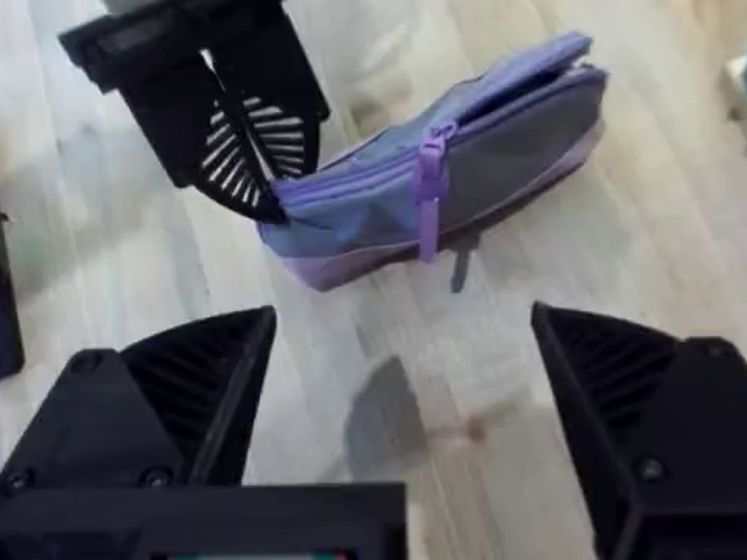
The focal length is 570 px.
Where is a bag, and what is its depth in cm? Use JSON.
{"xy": [406, 196], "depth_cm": 29.4}
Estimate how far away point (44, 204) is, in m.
0.443
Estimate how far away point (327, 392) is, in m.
0.369
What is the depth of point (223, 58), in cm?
26.3
